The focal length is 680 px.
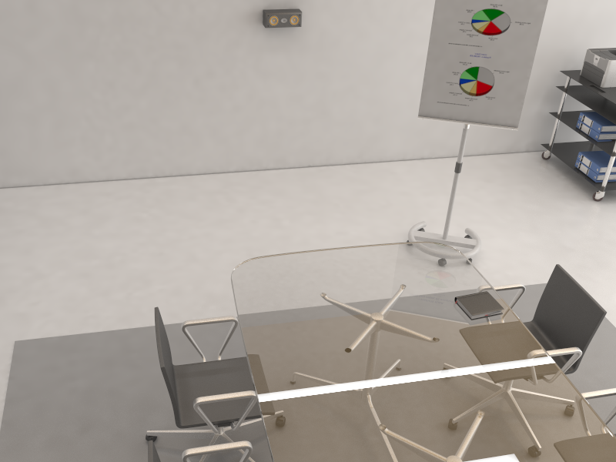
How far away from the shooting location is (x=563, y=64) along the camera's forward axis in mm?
6507

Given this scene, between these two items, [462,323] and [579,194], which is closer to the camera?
[462,323]

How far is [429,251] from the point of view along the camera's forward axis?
3.88 m

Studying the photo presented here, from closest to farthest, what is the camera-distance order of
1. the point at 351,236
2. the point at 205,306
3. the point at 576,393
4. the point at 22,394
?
the point at 576,393, the point at 22,394, the point at 205,306, the point at 351,236

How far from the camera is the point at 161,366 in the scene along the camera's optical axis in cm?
283

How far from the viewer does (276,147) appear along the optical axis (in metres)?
6.21

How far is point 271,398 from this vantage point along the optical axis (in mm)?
2825

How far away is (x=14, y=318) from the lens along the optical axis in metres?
4.28

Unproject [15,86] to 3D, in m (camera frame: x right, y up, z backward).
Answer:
(-2.32, 1.15, -5.36)

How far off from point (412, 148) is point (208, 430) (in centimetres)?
392

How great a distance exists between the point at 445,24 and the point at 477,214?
1865 mm

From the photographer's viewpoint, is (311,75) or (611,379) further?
(311,75)

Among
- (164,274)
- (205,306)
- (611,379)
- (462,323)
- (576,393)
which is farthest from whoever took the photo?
(164,274)

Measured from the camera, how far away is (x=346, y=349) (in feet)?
10.2

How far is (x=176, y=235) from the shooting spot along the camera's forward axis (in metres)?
5.25

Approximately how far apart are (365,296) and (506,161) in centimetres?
374

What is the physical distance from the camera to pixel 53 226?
17.3 feet

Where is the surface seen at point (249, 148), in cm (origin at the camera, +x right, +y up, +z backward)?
(-53, 74, -614)

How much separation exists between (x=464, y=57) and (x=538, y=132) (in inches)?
104

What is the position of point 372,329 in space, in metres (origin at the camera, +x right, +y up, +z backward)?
(0.30, -0.47, -3.25)

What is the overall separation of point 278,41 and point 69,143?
6.40 ft

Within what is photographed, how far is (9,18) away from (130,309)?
247 cm

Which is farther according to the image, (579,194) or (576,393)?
(579,194)
